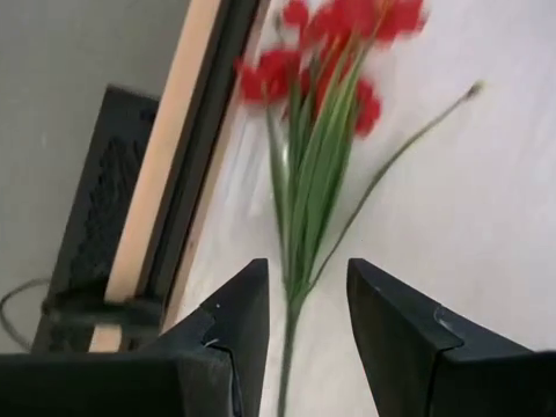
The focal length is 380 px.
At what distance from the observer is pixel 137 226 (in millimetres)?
248

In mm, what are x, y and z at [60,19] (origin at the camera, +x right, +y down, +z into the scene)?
(-630, -549, 1073)

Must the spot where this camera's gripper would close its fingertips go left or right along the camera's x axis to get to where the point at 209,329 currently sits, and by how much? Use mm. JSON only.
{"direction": "left", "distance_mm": 21}

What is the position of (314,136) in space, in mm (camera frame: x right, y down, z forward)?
(20, -40, 209)

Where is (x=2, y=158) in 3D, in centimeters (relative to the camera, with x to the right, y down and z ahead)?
(-82.2, -15.1, 110.0)

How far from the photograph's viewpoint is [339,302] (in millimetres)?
248

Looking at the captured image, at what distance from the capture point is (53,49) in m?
1.08

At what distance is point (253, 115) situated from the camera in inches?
9.82

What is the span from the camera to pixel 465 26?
9.44 inches

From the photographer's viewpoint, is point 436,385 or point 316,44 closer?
point 436,385

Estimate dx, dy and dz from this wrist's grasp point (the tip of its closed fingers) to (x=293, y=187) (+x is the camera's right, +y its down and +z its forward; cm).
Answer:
(0.0, -3.3, 11.5)

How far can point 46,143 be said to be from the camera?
1.08 meters

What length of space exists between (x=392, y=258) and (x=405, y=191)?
0.04 meters

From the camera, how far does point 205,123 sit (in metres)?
0.24

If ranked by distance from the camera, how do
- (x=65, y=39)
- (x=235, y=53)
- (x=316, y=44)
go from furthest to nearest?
(x=65, y=39), (x=235, y=53), (x=316, y=44)

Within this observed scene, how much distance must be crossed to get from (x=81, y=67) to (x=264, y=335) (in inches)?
47.70

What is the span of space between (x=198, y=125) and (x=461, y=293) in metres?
0.20

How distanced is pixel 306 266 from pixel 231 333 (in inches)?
6.70

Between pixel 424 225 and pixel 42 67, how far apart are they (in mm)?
1227

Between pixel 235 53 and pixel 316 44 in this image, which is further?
pixel 235 53

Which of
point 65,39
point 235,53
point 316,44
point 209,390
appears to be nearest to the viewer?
point 209,390

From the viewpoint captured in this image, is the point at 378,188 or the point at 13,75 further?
the point at 13,75

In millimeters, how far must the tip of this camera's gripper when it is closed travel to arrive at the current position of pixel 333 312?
150

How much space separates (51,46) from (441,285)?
4.100 ft

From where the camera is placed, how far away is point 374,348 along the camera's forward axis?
0.08 m

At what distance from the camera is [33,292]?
3.605 ft

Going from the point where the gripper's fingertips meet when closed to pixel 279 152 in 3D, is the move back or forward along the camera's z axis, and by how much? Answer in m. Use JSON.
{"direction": "forward", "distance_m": 0.122}
